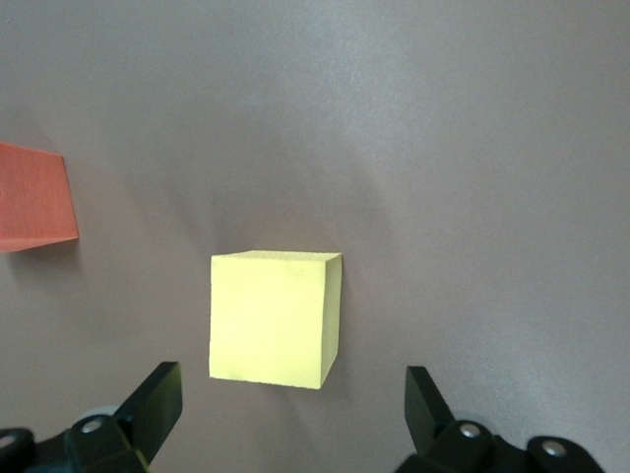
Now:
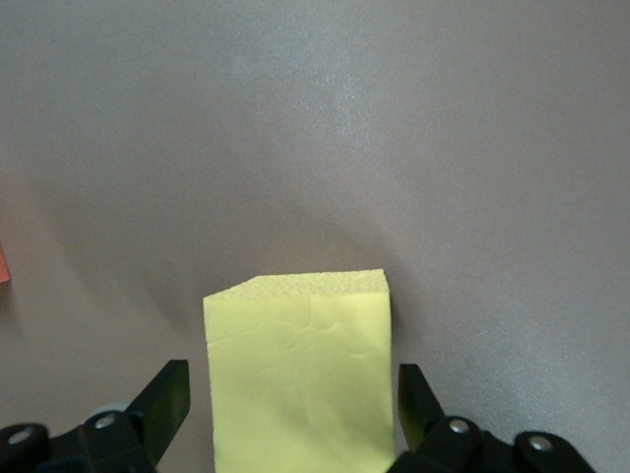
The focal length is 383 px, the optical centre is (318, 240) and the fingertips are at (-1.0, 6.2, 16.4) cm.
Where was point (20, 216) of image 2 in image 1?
[89, 192]
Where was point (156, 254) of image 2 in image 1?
[183, 228]
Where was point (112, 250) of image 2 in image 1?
[152, 223]
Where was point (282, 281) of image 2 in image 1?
[267, 253]
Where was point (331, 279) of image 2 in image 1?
[299, 254]
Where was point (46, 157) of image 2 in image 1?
[112, 152]
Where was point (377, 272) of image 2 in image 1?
[334, 254]
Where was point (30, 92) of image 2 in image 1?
[104, 104]
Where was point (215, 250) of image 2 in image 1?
[225, 229]
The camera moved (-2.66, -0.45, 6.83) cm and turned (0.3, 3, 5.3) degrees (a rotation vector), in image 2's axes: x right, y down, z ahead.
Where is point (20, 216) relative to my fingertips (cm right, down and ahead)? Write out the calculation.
In image 1: (89, 192)
Lens distortion: small
Corrected for the turn = (89, 192) rotated by (-0.3, -3, -5.3) degrees = (57, 215)
Shift in x = 57 − 20 = 37 px
Pixels from centre = 57 − 318 = -261 px
Depth = (focal length × move right − pixels from centre × move ahead) ÷ shift = (383 × (-2.66) − (-261) × 6.83) ÷ 37 = (-1018.78 − (-1782.63)) ÷ 37 = 763.85 ÷ 37 = 20.6 cm
Right of the camera ≈ -16.3 cm
Down from the camera ≈ -1.3 cm
From the fingertips = (right, down, depth) − fingertips = (-16.3, -1.3, 20.6) − (-1.0, 6.2, 16.4) = (-15.3, -7.5, 4.2) cm
Between the fingers? no
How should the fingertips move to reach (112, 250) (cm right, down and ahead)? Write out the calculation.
In image 1: (152, 223)
Lens distortion: small
Corrected for the turn = (152, 223) rotated by (-0.3, -3, -5.3) degrees = (127, 241)
Shift in x = 127 − 112 = 15 px
Pixels from centre = 127 − 318 = -191 px
Depth = (focal length × move right − pixels from centre × move ahead) ÷ shift = (383 × (-2.66) − (-191) × 6.83) ÷ 15 = (-1018.78 − (-1304.53)) ÷ 15 = 285.75 ÷ 15 = 19.1 cm
Right of the camera = (x − centre x) × depth ÷ focal length = (112 − 318) × 19.1 ÷ 383 = -10.3 cm
Down from the camera = (y − centre y) × depth ÷ focal length = (250 − 240) × 19.1 ÷ 383 = 0.5 cm
From the fingertips = (right, down, depth) − fingertips = (-10.3, 0.5, 19.1) − (-1.0, 6.2, 16.4) = (-9.3, -5.7, 2.7) cm
Between the fingers? no
